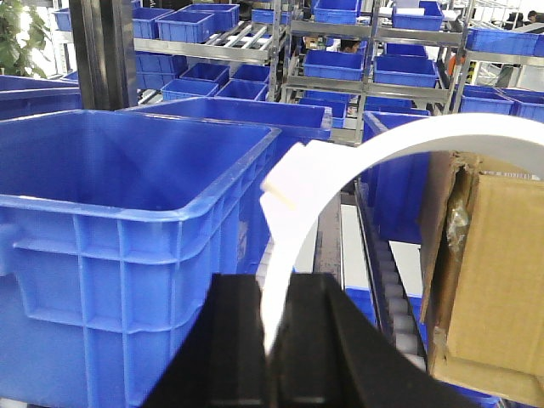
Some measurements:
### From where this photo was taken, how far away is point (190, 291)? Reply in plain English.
Point (190, 291) has a depth from the camera of 30.4 centimetres.

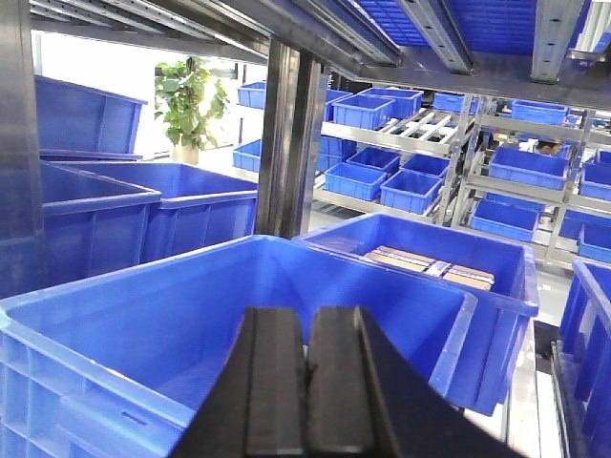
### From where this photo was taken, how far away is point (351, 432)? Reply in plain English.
Point (351, 432) has a depth from the camera of 7.7 centimetres.

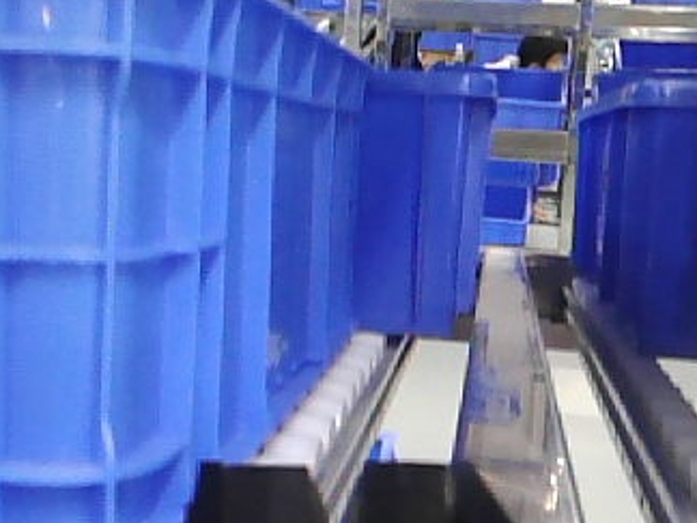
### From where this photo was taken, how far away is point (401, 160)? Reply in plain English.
Point (401, 160) has a depth from the camera of 66.6 centimetres.

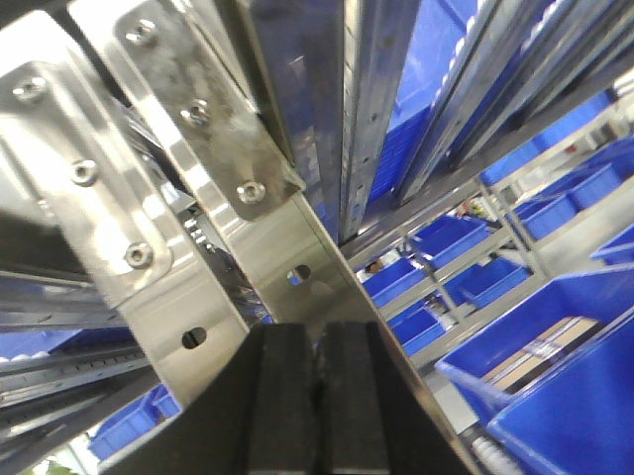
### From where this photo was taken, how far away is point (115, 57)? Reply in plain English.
Point (115, 57) has a depth from the camera of 25.9 centimetres.

